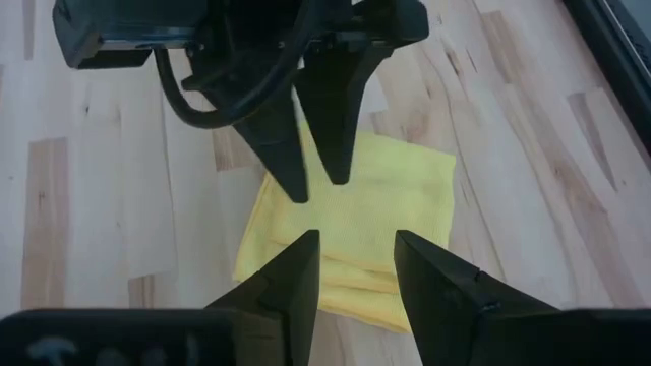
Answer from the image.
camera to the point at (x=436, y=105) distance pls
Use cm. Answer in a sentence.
Measured from the camera, the point at (x=436, y=105) is 32.8 cm away.
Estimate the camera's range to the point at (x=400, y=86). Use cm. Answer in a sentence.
Measured from the camera, the point at (x=400, y=86) is 33.5 cm away.
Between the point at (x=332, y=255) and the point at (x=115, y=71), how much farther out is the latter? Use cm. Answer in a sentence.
Seen from the camera, the point at (x=115, y=71) lies further off than the point at (x=332, y=255) by about 6.6 cm.
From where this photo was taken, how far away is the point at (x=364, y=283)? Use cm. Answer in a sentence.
The point at (x=364, y=283) appears at a camera distance of 26.8 cm.
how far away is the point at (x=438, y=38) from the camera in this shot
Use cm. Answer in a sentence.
The estimated depth of the point at (x=438, y=38) from the camera is 35.2 cm.
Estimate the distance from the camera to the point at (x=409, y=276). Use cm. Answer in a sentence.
Measured from the camera, the point at (x=409, y=276) is 9.1 cm away.
